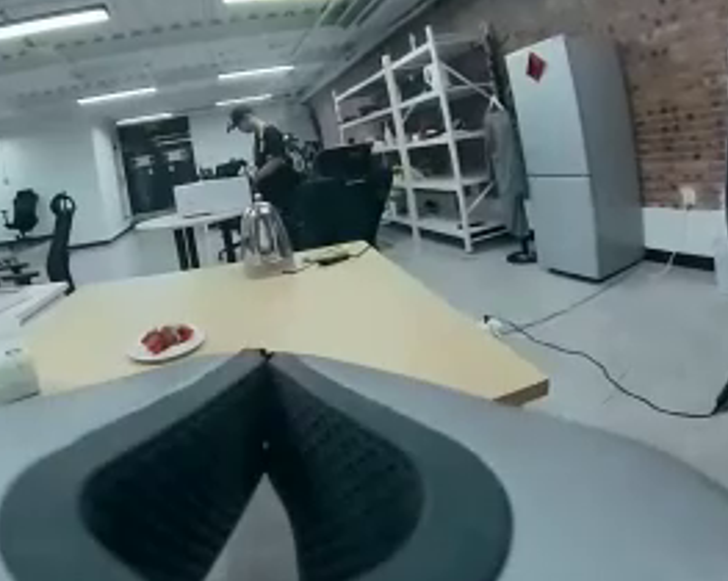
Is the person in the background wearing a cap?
Yes, they are.

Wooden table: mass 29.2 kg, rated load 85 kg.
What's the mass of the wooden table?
29.2 kg

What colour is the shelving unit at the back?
The shelving unit is white.

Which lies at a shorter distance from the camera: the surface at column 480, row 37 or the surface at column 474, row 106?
the surface at column 480, row 37

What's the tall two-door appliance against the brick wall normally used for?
Keeping food cold

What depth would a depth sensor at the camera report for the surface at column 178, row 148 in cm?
465cm

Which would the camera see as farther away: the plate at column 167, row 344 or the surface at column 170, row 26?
the surface at column 170, row 26

